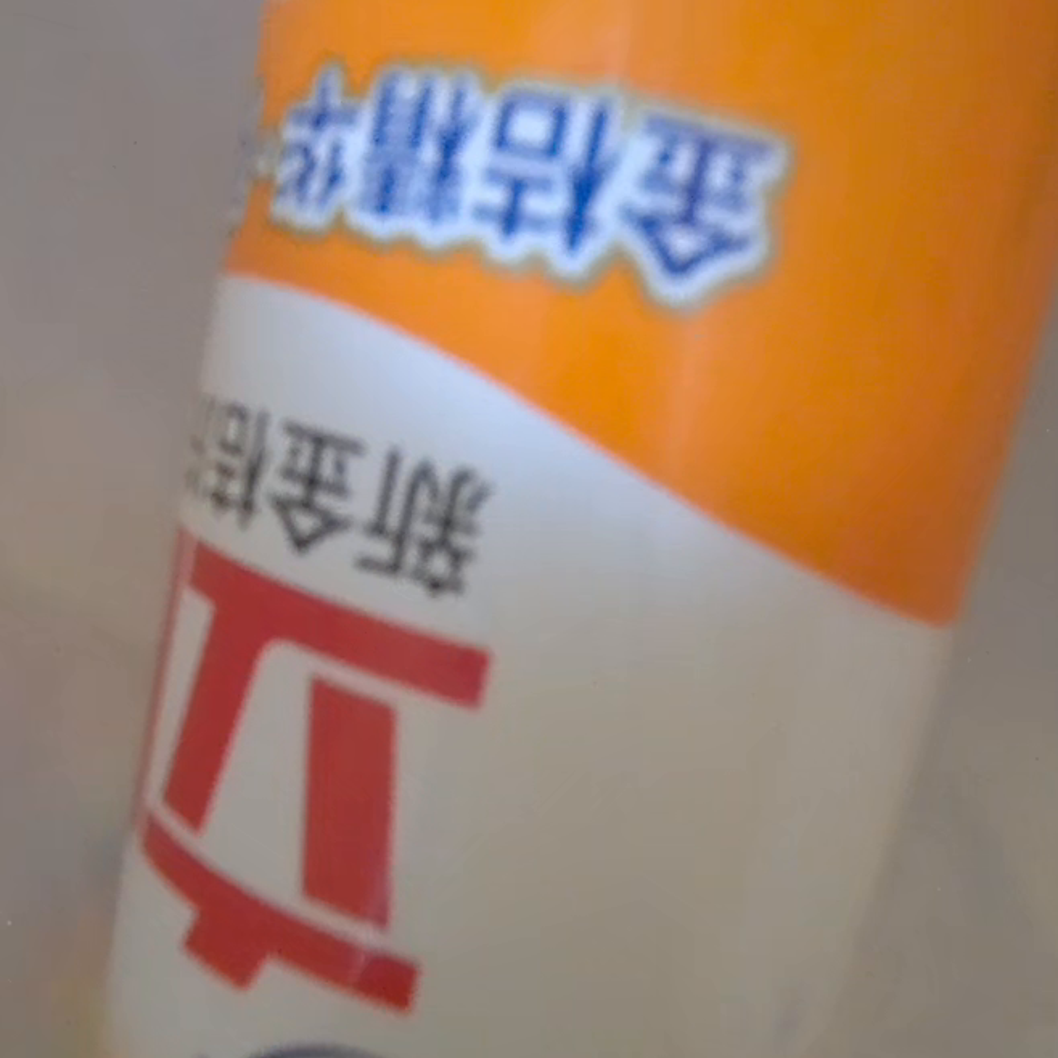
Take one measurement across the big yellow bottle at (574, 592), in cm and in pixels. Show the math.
True size ≈ 4.5 cm
Opposite edges: (182, 516), (936, 664)
Apparent size = √((936 − 182)² + (664 − 516)²) = 768 px
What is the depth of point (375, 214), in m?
0.057
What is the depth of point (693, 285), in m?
0.054
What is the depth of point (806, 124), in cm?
5.4
